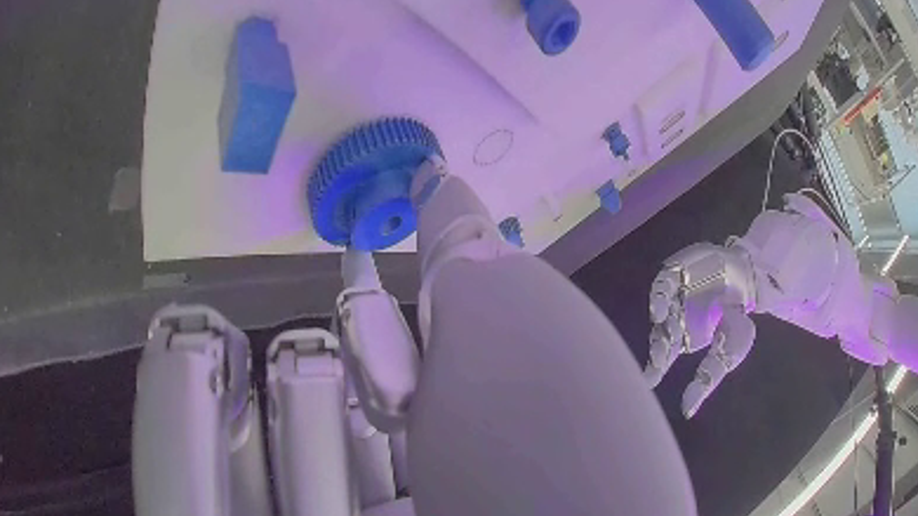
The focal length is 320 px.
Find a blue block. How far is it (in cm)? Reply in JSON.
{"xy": [260, 93], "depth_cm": 5.3}
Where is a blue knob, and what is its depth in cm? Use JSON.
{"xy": [551, 17], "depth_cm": 6.8}
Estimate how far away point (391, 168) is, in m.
0.119
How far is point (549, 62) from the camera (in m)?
0.107
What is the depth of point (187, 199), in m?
0.089
